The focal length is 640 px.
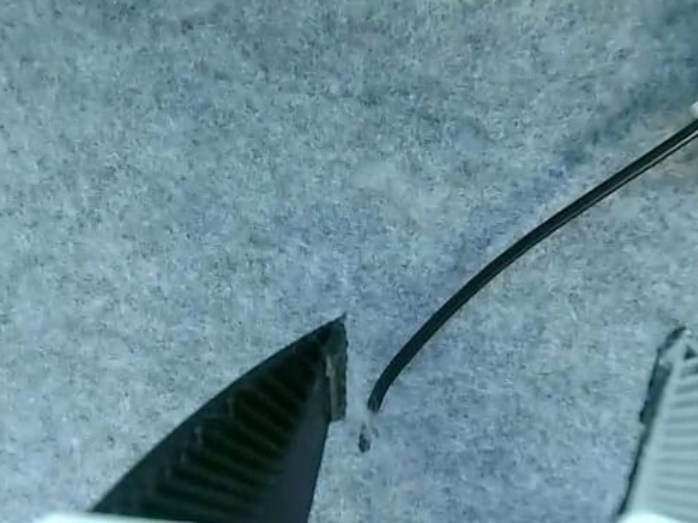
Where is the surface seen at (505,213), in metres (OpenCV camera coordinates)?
(0.044, -0.013, 0.176)

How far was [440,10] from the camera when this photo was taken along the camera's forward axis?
0.170m

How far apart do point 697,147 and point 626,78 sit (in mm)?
25

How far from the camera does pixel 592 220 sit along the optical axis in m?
0.170

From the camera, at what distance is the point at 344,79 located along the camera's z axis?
0.180 meters

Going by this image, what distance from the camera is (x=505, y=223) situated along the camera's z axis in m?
0.177

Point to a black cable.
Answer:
(515, 251)

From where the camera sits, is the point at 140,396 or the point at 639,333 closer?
the point at 639,333

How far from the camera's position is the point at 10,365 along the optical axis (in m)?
0.232

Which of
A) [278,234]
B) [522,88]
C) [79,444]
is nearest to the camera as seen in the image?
[522,88]

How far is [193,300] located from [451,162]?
0.094m

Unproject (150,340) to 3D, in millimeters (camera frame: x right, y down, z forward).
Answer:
(-66, 26, 215)

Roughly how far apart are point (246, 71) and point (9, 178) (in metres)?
0.091

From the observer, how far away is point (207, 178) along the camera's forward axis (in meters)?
0.197

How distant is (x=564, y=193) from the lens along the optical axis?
0.561 feet

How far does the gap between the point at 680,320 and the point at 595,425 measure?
0.038 meters

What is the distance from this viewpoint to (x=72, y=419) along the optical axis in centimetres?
23.0

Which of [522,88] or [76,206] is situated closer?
[522,88]
